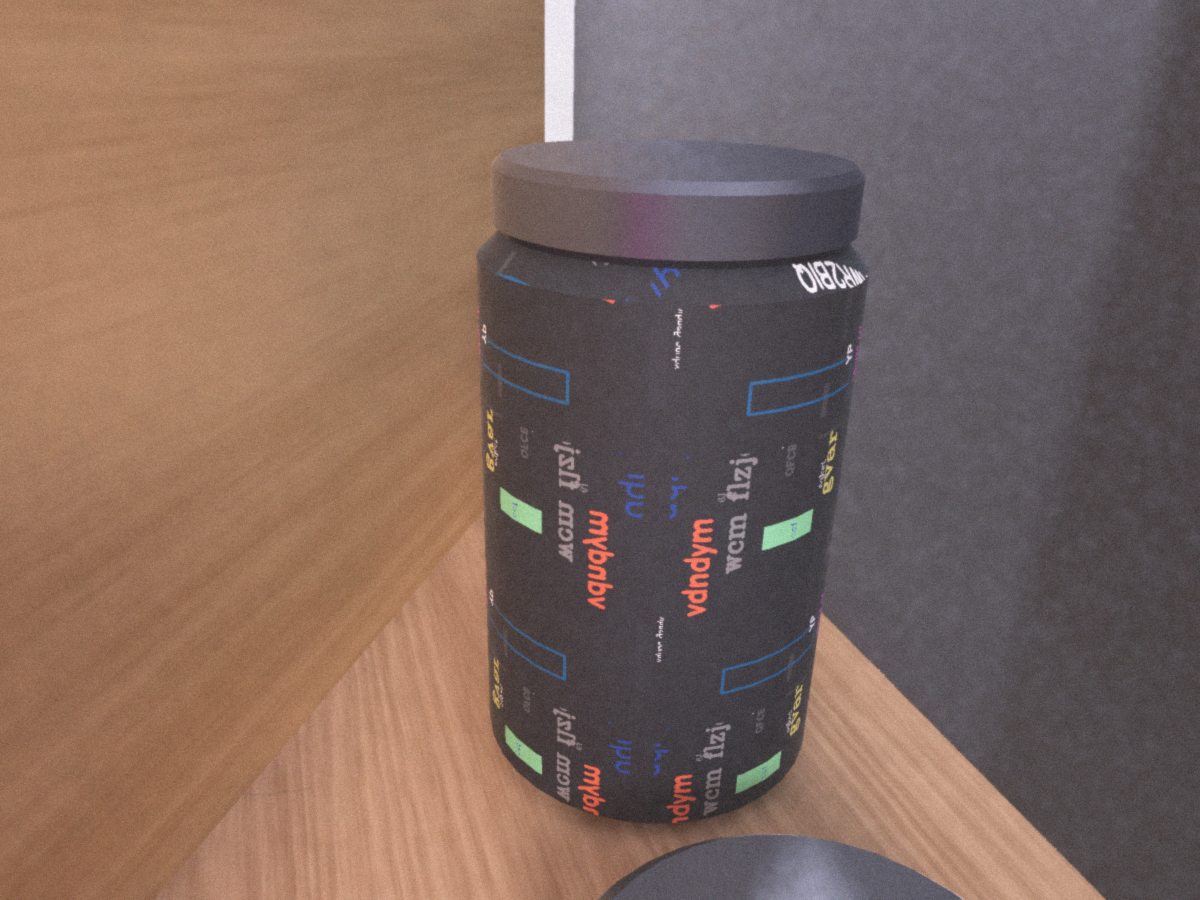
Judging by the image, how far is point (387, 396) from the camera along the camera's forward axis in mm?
267

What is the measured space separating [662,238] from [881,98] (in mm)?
269

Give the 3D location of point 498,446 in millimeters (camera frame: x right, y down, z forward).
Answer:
(-21, -1, 193)

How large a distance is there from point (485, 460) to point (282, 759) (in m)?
0.097

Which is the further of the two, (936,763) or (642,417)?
(936,763)

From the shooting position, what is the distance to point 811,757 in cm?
23.8

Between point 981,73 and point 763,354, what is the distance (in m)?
0.225

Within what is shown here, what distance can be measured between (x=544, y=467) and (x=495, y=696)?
0.073m

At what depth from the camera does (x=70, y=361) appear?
0.155 meters

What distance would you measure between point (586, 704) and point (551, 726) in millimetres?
13

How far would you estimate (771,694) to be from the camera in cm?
20.4

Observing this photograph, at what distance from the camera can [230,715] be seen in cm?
21.2

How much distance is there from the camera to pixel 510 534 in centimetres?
19.7

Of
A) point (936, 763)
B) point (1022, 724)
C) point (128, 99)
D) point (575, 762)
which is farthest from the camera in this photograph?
point (1022, 724)

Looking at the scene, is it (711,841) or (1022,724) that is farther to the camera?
(1022,724)

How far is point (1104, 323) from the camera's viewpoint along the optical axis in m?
0.291

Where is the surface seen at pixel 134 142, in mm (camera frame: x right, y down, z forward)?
(-81, -54, 162)

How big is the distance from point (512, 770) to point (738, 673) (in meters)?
0.070

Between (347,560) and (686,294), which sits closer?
(686,294)

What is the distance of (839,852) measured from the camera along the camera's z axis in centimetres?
16.6

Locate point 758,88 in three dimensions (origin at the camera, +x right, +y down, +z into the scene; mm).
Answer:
(81, -184, 474)

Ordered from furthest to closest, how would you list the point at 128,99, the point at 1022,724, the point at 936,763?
the point at 1022,724, the point at 936,763, the point at 128,99

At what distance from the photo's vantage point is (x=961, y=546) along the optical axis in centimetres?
36.6
